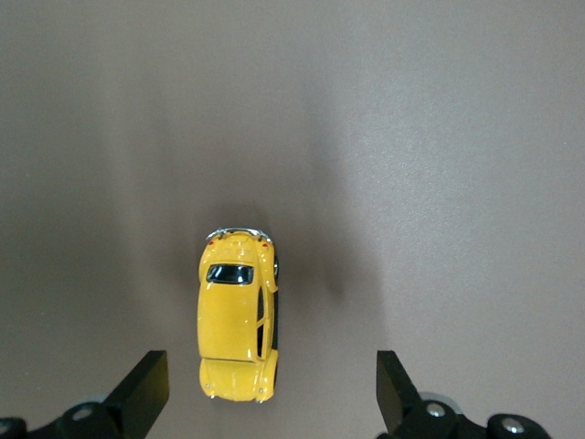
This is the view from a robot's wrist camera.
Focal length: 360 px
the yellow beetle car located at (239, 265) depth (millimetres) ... 199
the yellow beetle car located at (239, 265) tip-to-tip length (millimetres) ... 104
